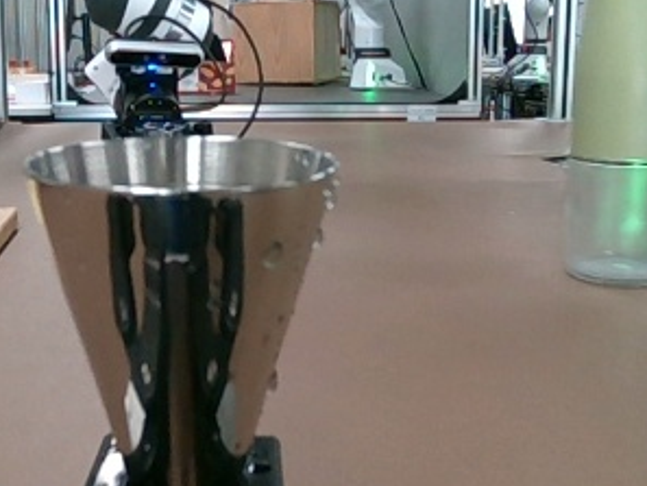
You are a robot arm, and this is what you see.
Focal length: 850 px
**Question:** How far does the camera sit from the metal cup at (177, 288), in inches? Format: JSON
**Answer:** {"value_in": 4.2}

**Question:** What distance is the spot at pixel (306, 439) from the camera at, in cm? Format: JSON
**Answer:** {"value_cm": 35.6}

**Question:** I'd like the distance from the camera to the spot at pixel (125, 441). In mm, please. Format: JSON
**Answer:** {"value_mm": 123}

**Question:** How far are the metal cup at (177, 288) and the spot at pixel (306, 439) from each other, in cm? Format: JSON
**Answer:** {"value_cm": 26.0}

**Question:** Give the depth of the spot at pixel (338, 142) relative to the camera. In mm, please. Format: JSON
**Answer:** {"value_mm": 1418}

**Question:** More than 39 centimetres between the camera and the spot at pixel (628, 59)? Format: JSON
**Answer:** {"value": true}

